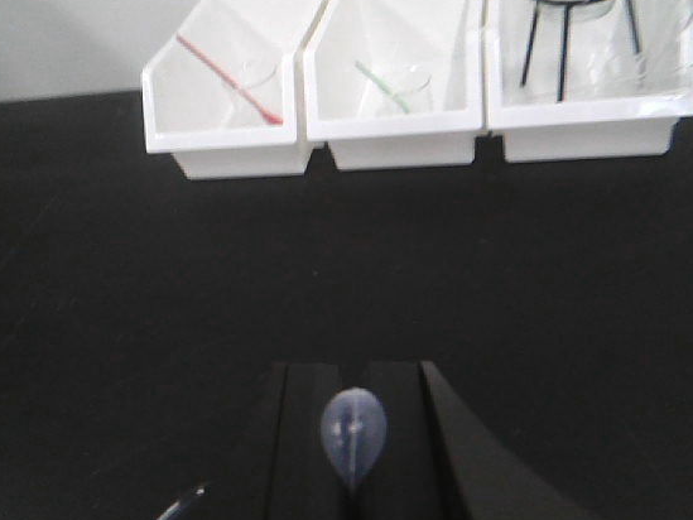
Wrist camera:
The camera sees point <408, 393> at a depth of 4 inches.
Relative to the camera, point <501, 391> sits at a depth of 15 inches.
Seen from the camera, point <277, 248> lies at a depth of 21 inches.
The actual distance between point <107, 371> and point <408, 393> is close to 16 inches.
